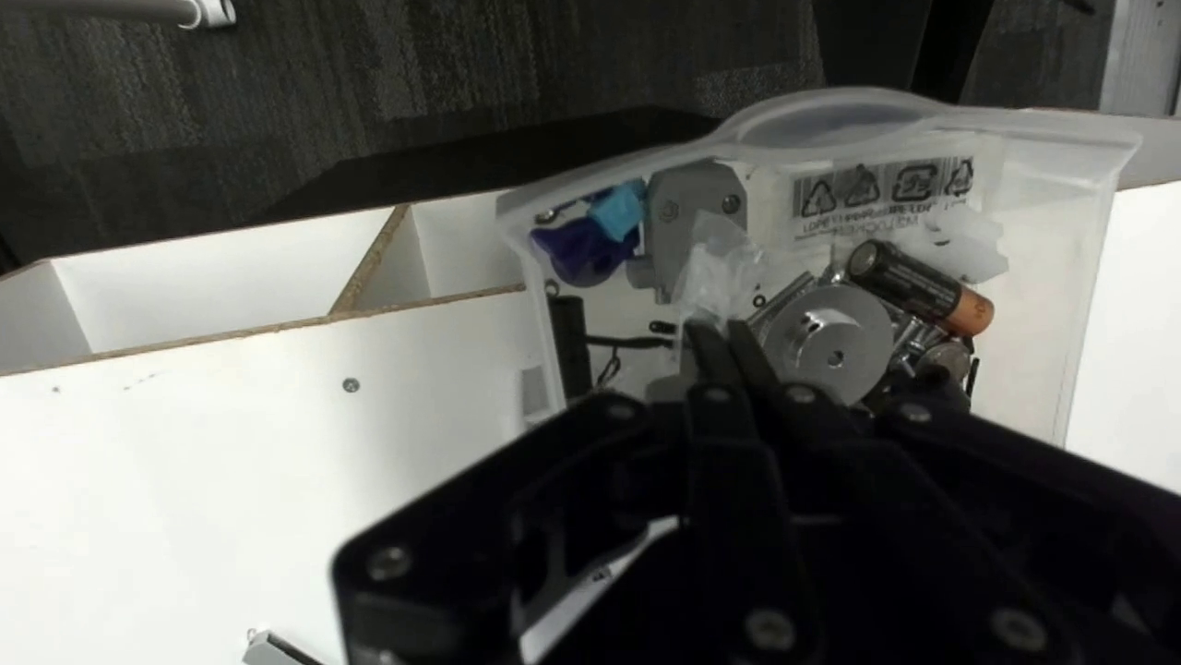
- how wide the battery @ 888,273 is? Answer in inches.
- My estimate is 0.6 in.
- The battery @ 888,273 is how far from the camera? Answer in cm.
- Somewhere near 20.9 cm.
